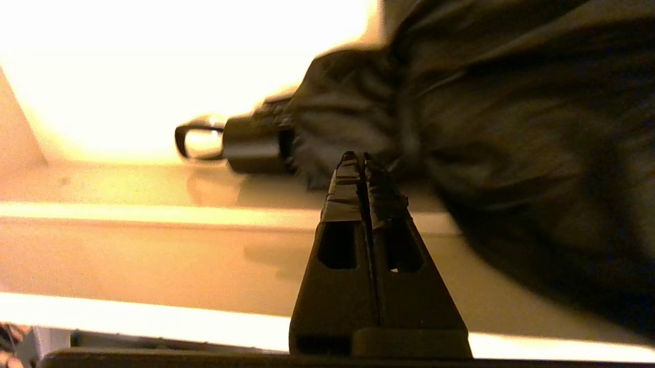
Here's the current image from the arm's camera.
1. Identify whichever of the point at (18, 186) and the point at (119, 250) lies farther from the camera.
The point at (18, 186)
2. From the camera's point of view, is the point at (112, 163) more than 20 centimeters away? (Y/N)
Y
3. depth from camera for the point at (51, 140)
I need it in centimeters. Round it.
26 centimeters
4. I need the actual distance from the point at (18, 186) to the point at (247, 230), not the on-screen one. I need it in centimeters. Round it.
18 centimeters
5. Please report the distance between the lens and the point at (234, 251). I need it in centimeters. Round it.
17 centimeters
